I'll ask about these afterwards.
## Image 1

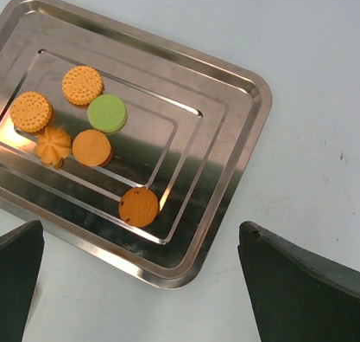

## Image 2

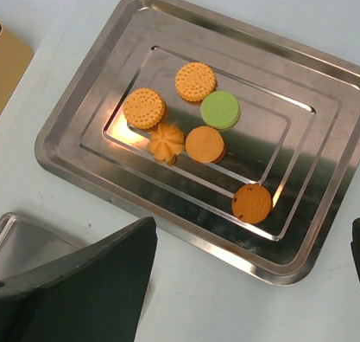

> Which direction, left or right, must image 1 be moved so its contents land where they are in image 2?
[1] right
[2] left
[1]
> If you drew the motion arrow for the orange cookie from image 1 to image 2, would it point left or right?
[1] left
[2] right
[2]
